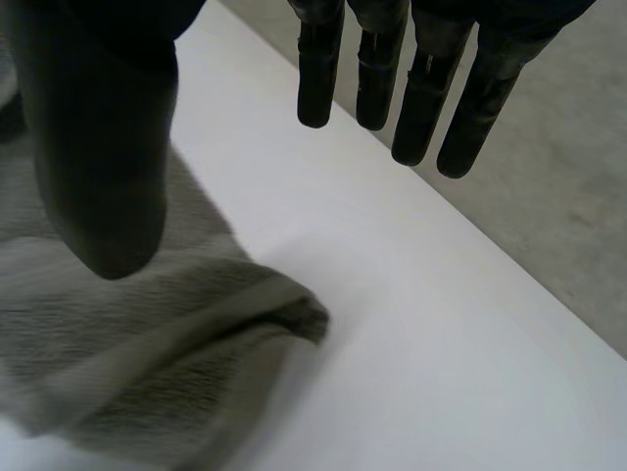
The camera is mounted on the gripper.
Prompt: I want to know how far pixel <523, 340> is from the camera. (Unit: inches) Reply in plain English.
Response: The z-distance from the camera to pixel <523, 340> is 18.4 inches.

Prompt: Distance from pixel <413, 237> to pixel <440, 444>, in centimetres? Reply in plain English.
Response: Pixel <413, 237> lies at a distance from pixel <440, 444> of about 25.1 centimetres.

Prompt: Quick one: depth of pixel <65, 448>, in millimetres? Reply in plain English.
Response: Looking through the camera, pixel <65, 448> is about 227 millimetres away.

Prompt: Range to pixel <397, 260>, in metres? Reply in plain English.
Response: In camera coordinates, pixel <397, 260> has a depth of 0.462 metres.

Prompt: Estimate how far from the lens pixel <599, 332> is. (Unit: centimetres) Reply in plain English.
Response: The camera is separated from pixel <599, 332> by 57.1 centimetres.

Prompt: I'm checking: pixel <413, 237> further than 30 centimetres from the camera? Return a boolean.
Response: true

